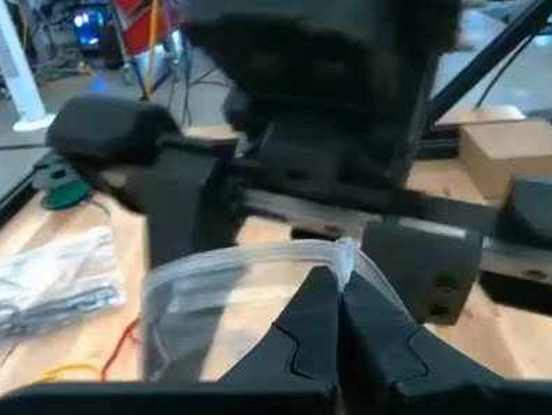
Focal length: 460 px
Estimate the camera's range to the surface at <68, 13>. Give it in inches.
165.9 in
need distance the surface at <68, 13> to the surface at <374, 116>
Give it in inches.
190.1 in
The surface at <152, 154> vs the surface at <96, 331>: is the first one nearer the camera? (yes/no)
Yes
